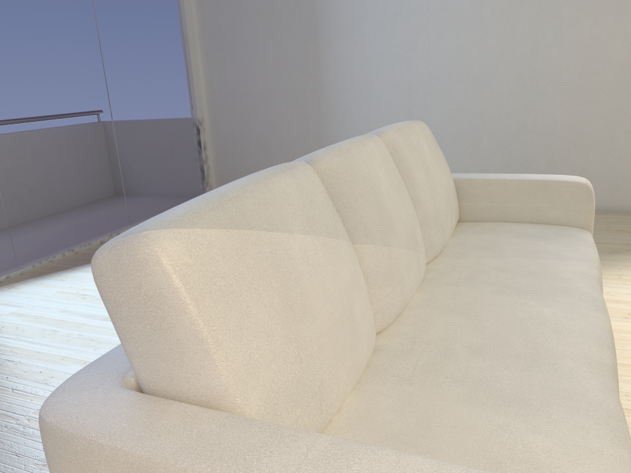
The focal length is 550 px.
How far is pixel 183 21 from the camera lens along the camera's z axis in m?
4.70

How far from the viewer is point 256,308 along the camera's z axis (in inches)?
36.7

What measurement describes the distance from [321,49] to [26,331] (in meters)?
3.04

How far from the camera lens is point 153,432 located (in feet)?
2.55

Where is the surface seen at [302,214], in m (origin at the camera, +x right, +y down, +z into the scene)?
(-0.03, -0.05, 1.16)

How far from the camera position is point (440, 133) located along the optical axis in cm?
423

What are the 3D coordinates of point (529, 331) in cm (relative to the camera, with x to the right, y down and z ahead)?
(55, 24, 140)

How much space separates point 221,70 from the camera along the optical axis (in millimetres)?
4831

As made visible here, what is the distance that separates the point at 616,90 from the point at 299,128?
239cm

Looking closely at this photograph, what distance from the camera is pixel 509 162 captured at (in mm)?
4085

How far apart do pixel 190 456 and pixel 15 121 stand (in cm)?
322

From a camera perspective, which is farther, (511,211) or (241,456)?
(511,211)

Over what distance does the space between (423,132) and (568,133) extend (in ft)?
6.99

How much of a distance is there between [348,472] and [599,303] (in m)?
1.19

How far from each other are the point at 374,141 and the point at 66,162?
2.68 m

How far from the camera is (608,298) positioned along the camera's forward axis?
248 centimetres

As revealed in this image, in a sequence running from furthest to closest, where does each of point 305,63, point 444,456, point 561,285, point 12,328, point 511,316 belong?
point 305,63 → point 12,328 → point 561,285 → point 511,316 → point 444,456

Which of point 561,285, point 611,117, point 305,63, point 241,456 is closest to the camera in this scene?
point 241,456

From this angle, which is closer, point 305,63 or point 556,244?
point 556,244

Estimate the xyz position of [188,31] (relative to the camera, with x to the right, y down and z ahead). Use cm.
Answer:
(-110, -178, 473)

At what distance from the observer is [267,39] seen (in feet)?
15.0

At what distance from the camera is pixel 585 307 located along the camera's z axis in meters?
1.54

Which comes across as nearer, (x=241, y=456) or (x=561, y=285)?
(x=241, y=456)
